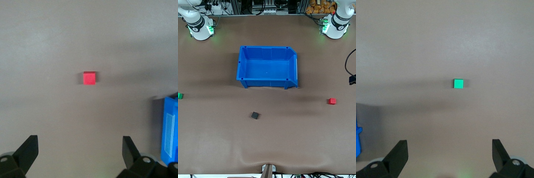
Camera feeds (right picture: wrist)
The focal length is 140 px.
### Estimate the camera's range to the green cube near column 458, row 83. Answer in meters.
Maybe 0.570m.

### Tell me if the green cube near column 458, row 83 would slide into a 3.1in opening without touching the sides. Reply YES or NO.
YES.

